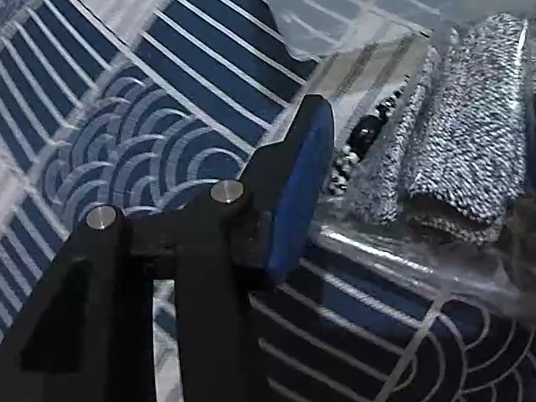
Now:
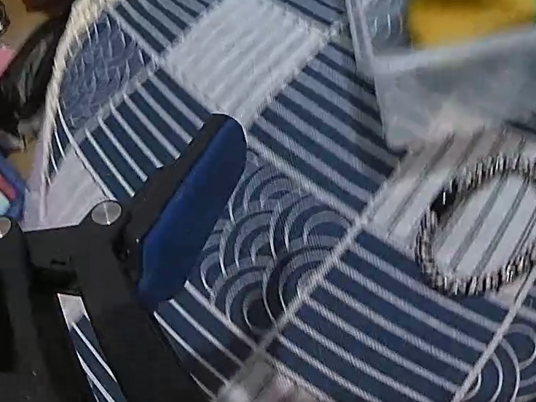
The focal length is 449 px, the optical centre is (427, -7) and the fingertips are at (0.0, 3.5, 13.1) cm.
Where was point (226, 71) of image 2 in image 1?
out of view
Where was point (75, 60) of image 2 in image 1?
out of view
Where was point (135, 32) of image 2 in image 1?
out of view
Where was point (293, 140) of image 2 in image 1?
[181, 59]
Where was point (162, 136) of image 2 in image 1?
[49, 62]
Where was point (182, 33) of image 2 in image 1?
out of view
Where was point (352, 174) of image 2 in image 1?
[247, 97]
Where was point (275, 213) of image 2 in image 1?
[160, 143]
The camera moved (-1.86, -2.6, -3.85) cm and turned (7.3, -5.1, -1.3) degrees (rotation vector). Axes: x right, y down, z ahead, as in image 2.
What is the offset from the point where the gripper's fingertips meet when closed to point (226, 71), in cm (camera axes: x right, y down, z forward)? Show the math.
Match in image 1: out of view, so can't triangulate
Depth by eye ~ 22.0 cm
Right of the camera ~ -10.8 cm
Down from the camera ~ 4.1 cm
From the fingertips = (right, down, depth) - fingertips = (-10.8, 4.1, 22.0) - (0.0, 3.5, 13.1) = (-10.8, 0.6, 8.9) cm
Between the fingers? no
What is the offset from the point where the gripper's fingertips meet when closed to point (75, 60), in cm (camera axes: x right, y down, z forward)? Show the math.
Match in image 1: out of view, so can't triangulate
Depth by eye ~ 22.0 cm
Right of the camera ~ -22.7 cm
Down from the camera ~ 4.3 cm
From the fingertips = (right, down, depth) - fingertips = (-22.7, 4.3, 22.0) - (0.0, 3.5, 13.1) = (-22.7, 0.8, 8.9) cm
Between the fingers? no
